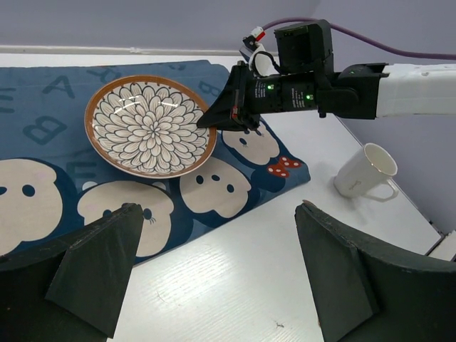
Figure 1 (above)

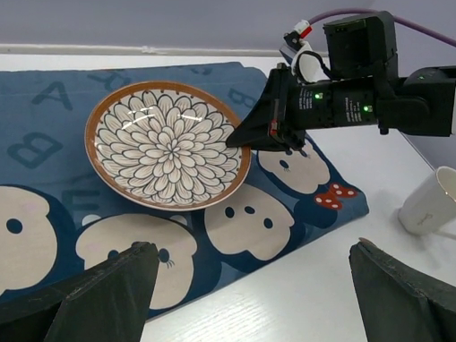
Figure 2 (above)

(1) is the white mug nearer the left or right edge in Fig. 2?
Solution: Right.
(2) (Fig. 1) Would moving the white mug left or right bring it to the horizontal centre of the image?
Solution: Left.
